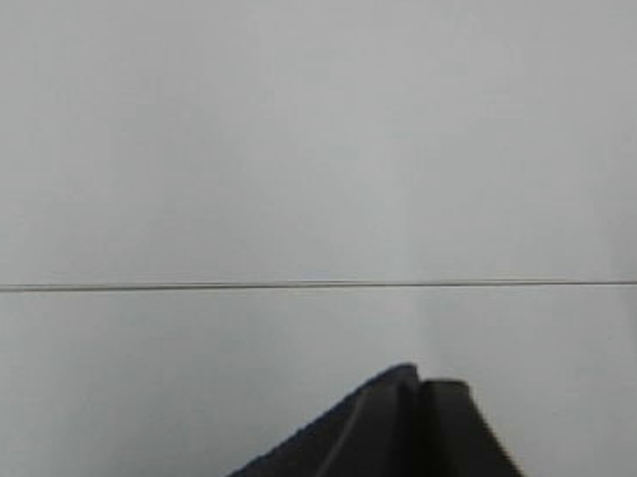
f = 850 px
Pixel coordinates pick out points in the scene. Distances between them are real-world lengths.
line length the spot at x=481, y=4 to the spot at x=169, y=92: 11.1 in.
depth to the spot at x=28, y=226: 19.9 in.
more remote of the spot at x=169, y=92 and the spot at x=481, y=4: The spot at x=481, y=4.
